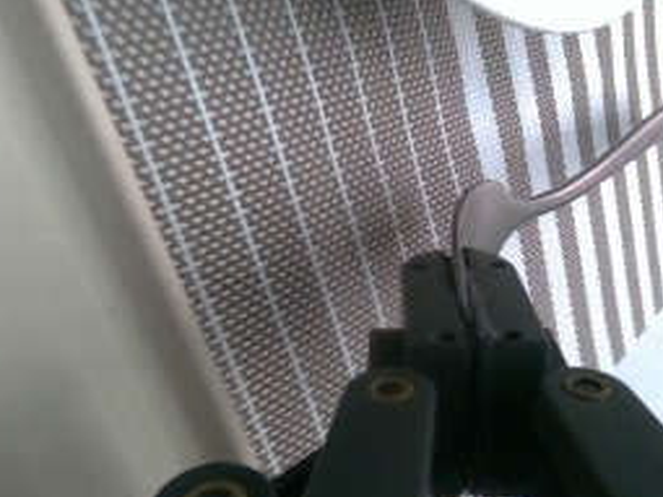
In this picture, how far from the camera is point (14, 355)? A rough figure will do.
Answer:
0.09 m
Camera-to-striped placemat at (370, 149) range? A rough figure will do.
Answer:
0.13 m
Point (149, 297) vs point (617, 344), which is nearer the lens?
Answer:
Point (149, 297)
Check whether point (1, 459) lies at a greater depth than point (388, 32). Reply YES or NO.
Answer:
NO
